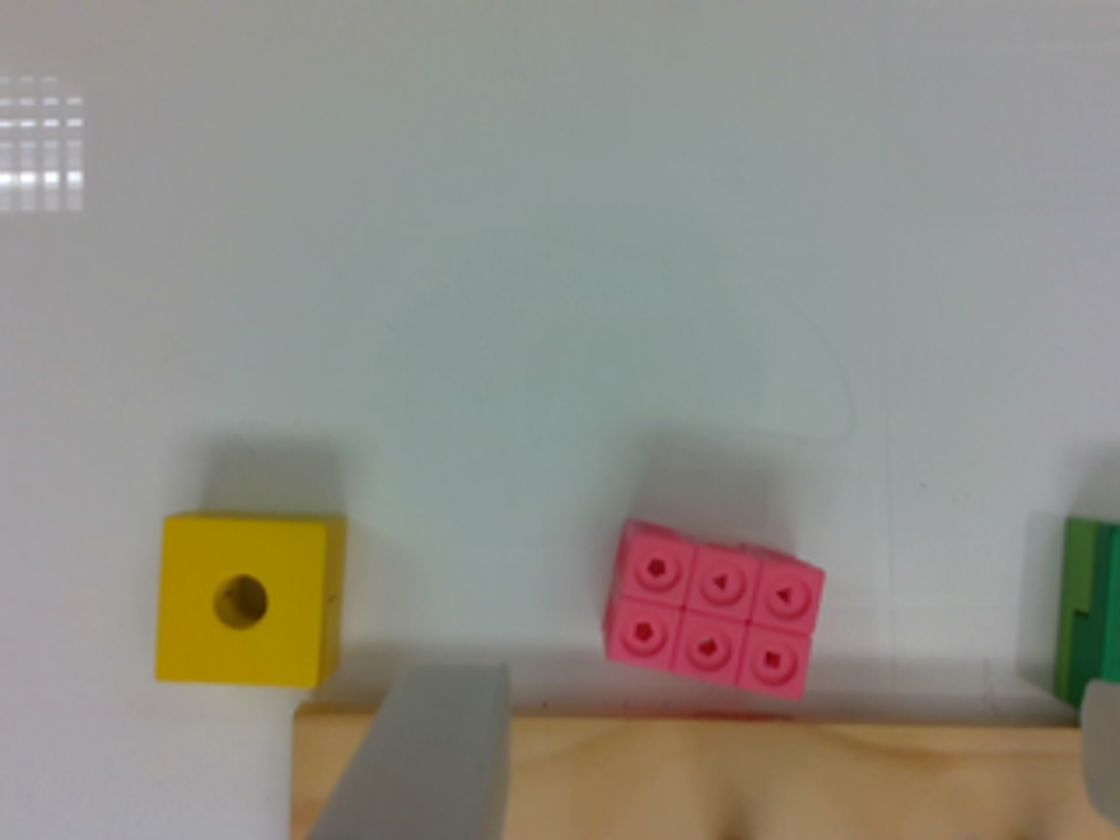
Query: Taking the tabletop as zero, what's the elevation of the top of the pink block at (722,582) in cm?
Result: Its top is 3.7 cm up.
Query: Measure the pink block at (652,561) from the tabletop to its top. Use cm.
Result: Its top is 3.7 cm up.
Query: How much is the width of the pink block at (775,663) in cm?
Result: Maybe 1.8 cm.
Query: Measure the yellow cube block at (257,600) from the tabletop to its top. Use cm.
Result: It's 2.8 cm tall.
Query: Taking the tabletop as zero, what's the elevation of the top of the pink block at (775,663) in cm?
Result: It reaches 3.8 cm.
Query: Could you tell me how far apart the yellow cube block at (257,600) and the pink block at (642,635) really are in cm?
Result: About 12.6 cm apart.
